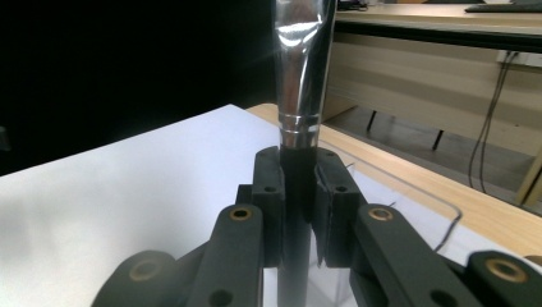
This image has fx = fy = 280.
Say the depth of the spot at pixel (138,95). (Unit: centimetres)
It's about 75.9 centimetres away.
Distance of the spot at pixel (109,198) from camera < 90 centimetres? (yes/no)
yes
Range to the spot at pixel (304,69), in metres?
I'd say 0.070 metres.
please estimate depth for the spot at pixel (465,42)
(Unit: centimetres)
That's 78.4 centimetres.
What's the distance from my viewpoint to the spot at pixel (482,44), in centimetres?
About 75.5 centimetres from the camera.
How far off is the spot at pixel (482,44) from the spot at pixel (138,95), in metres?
That's roughly 0.955 metres.
